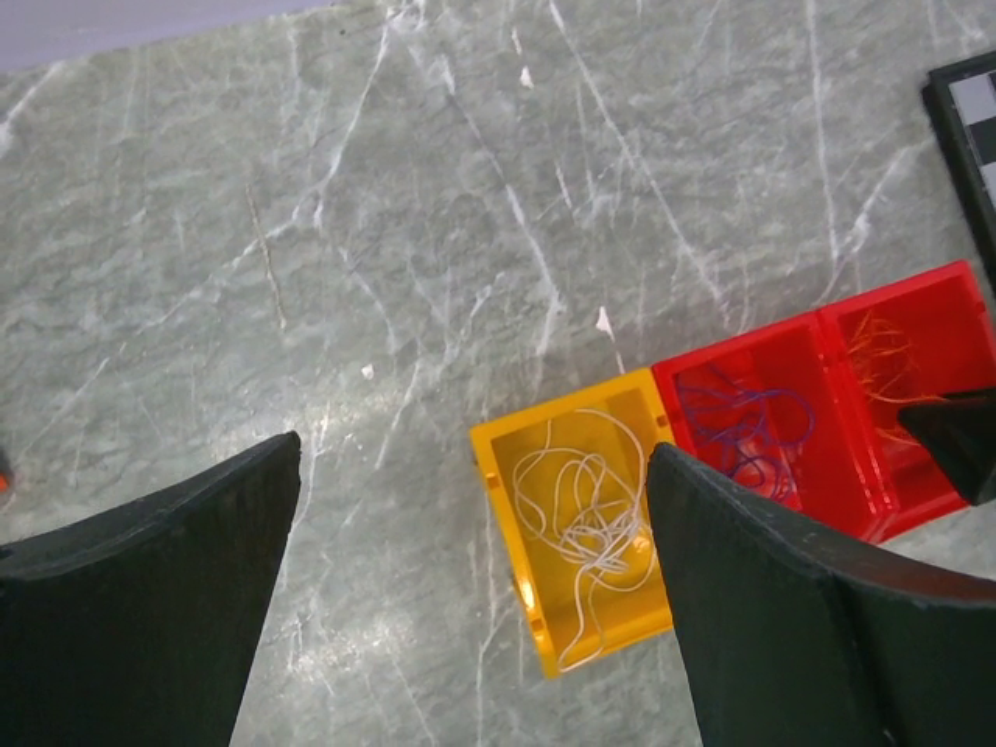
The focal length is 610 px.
(1) Which direction, left or right, aligns the end effector with the yellow bin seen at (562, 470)?
Solution: right
(2) Determine if the end effector, advanced 20 cm along its pointing direction, would still be short of the yellow bin.
Solution: no
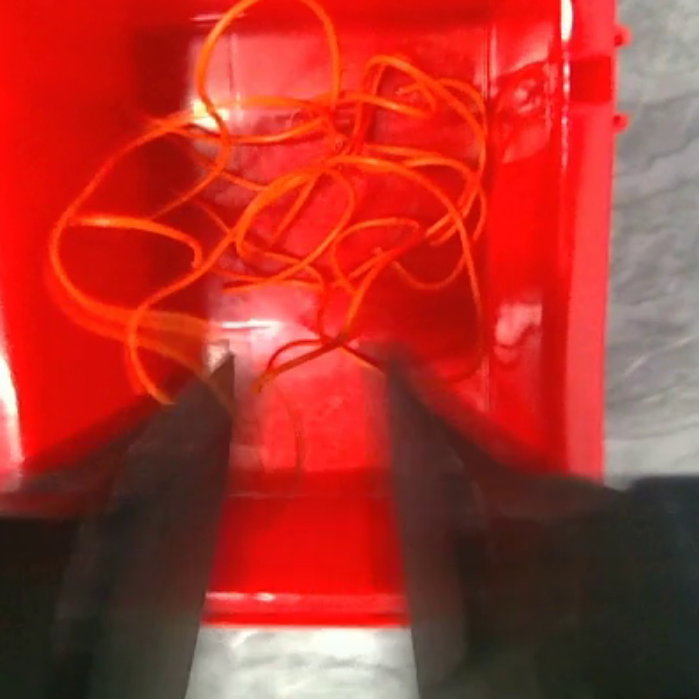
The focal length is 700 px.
(3) Which direction, left or right, aligns the end effector with the red tray seen at (64, 9)?
Solution: left
(4) Determine if the end effector, advanced 8.4 cm along its pointing direction, would still be short of the red tray seen at (64, 9).
Solution: no
